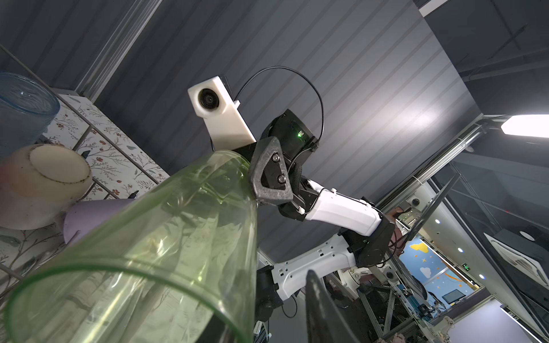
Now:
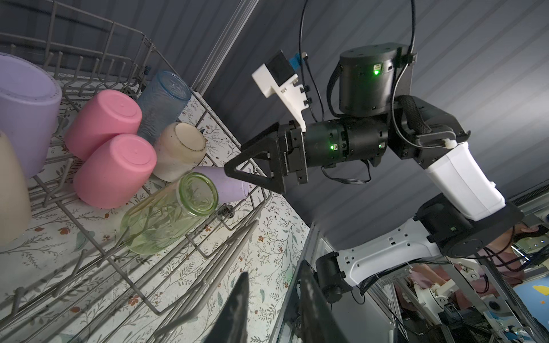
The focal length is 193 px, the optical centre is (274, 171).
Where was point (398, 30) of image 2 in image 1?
[306, 52]
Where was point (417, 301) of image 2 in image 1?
[341, 284]
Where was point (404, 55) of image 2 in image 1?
moved
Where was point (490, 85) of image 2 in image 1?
[373, 104]
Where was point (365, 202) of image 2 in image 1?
hidden
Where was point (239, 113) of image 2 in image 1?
[150, 123]
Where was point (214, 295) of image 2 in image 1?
out of view
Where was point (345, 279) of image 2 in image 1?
[277, 291]
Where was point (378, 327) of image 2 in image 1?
hidden
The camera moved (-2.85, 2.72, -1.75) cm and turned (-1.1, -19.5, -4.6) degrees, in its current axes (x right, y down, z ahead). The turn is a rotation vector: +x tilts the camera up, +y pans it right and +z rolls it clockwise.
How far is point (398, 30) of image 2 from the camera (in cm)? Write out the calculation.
Same point in image 1: (306, 52)
Lens distortion: small, but non-square pixels can throw off triangulation
Estimated depth ≈ 56.0 cm
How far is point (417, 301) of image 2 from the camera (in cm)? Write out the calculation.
Same point in image 1: (341, 284)
Lens distortion: small, but non-square pixels can throw off triangulation
Estimated depth ≈ 105.4 cm
